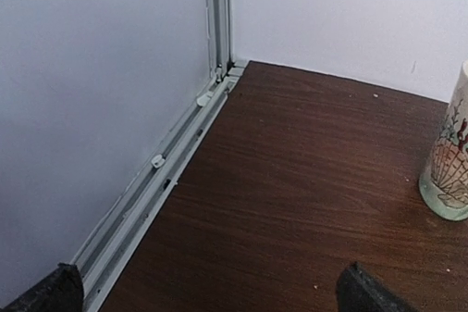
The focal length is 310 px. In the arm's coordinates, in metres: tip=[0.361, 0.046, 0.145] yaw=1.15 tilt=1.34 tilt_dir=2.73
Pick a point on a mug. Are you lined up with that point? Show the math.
Mug: at (455, 183)
Spot straight below the gripper: below the image
Offset right in the image ≈ 0.217 m
Offset up in the image ≈ 0.100 m
Image right, in the arm's axes = (cos(yaw), sin(yaw)) = (cos(1.15), sin(1.15)) = (0.408, 0.913)
Image up, in the arm's axes = (-sin(yaw), cos(yaw)) = (-0.913, 0.408)
Move = offset right × image right + offset up × image up = 0.217 × (0.408, 0.913) + 0.100 × (-0.913, 0.408) = (-0.003, 0.239) m
Goal = tip + move = (0.361, 0.046) + (-0.003, 0.239) = (0.358, 0.285) m
Length of the move = √((-0.003)² + 0.239²) = 0.239 m
Lined up (within 0.02 m)? 0.239 ≥ 0.02, so no
